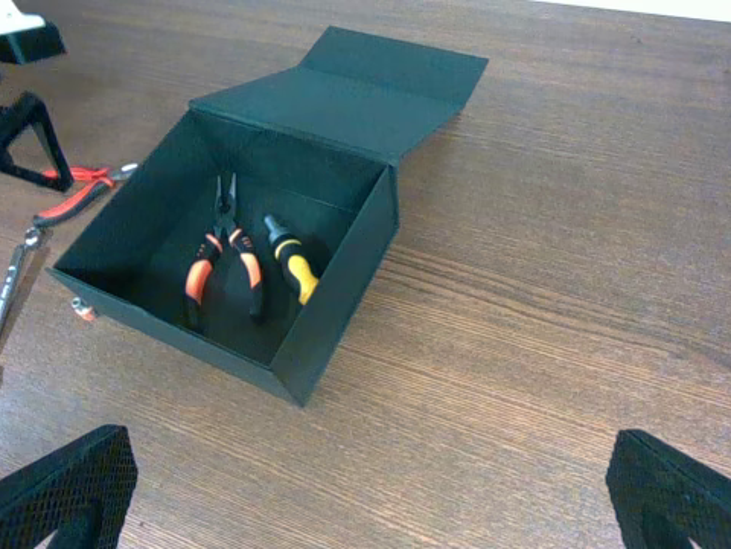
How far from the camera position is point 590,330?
38.0 centimetres

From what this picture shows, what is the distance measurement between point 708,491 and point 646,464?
0.014 metres

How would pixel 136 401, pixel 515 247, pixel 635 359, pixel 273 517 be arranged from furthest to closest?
pixel 515 247 > pixel 136 401 > pixel 635 359 > pixel 273 517

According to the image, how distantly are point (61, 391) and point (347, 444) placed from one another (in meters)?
0.240

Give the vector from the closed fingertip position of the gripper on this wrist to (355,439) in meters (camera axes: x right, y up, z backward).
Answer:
(-0.008, -0.085, -0.263)

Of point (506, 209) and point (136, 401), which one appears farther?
point (506, 209)

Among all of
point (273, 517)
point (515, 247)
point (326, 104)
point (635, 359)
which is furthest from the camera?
point (326, 104)

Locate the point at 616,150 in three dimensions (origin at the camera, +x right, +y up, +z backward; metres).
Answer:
(0.238, 0.118, -0.465)

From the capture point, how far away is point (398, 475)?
0.343m

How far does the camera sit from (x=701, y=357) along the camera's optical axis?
1.182 ft

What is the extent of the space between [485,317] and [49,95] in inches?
22.74

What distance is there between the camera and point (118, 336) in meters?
0.420

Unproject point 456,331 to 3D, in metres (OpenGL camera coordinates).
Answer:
(0.072, -0.045, -0.391)

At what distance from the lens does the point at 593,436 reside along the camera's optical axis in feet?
1.120

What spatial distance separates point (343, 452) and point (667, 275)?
29.3cm

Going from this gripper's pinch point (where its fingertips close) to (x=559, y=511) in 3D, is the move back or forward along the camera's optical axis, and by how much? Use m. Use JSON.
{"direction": "forward", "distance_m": 0.226}

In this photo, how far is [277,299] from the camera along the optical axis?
0.416 meters

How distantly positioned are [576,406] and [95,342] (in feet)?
1.277

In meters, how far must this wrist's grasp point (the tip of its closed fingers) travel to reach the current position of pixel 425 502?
0.269

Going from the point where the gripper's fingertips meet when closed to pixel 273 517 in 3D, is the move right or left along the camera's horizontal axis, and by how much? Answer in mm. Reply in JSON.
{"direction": "left", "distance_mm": 64}

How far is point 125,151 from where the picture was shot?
53.2cm

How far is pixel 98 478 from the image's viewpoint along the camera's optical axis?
8.4 centimetres

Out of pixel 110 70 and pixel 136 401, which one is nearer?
pixel 136 401

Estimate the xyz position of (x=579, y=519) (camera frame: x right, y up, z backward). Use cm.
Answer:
(13.9, -15.9, -31.8)

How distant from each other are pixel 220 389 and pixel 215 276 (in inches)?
3.98

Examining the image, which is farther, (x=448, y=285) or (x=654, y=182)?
(x=654, y=182)

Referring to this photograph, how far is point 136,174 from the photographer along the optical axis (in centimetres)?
40.2
